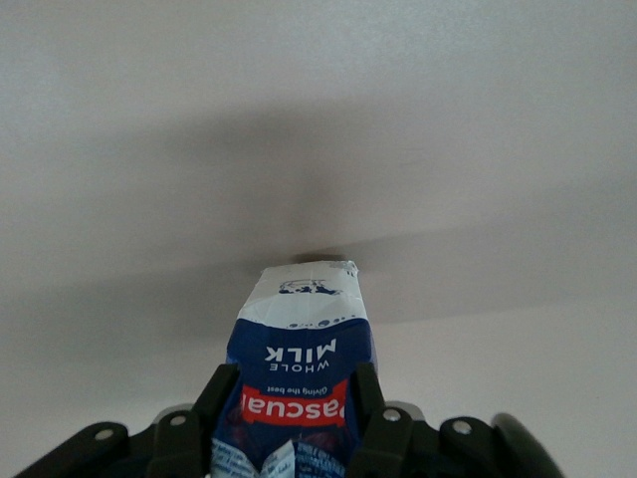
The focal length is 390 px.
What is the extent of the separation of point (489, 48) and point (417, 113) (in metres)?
0.06

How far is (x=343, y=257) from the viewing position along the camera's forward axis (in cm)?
32.4

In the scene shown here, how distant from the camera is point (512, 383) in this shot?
14.67 inches

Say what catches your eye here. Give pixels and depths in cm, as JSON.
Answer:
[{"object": "milk", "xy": [295, 348], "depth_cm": 18.7}]

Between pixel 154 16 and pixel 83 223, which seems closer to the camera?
pixel 154 16

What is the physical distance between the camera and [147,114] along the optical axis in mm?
282

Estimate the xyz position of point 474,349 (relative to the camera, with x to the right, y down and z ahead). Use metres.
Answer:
(0.143, 0.101, 0.358)

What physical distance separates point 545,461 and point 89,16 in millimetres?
338

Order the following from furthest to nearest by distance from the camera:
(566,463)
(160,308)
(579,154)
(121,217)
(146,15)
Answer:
1. (566,463)
2. (160,308)
3. (121,217)
4. (579,154)
5. (146,15)

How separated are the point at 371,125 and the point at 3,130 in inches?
10.98

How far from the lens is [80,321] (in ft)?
1.18

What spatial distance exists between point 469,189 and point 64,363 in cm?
41.3

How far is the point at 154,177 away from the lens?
11.88 inches

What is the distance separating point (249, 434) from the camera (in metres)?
0.14

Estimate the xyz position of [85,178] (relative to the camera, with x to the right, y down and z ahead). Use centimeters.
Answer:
(-18.8, -4.9, 30.4)

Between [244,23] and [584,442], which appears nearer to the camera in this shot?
[244,23]

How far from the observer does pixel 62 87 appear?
0.28 metres

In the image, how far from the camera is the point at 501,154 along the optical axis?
0.940 feet
